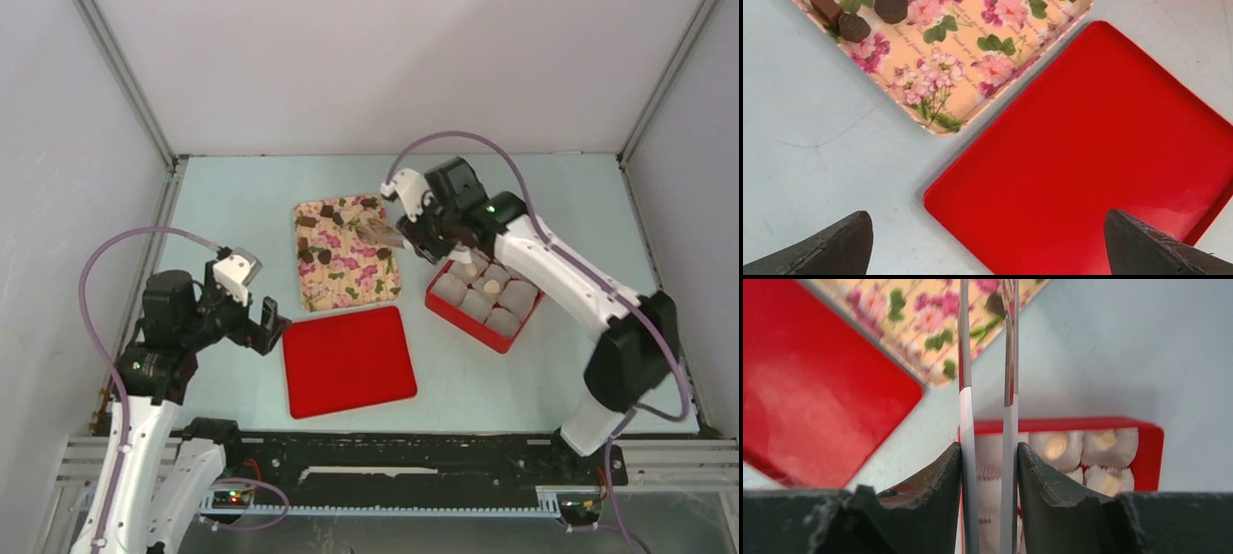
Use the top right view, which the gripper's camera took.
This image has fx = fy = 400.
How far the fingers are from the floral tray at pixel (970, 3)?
Estimated at 0.298 m.
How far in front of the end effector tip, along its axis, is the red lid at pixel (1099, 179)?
That'd be 0.139 m.
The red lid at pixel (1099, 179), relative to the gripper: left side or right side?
That's right.
